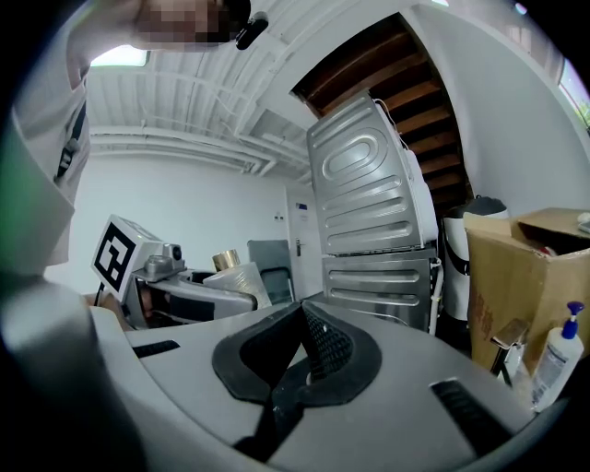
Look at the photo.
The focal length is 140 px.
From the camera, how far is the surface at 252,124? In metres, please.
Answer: 1.332 m
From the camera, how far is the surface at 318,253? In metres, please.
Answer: 2.820 m
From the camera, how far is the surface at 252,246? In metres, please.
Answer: 1.763 m
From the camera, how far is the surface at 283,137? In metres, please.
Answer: 1.581 m
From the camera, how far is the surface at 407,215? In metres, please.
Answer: 0.421 m
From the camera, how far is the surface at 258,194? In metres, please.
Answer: 2.163 m
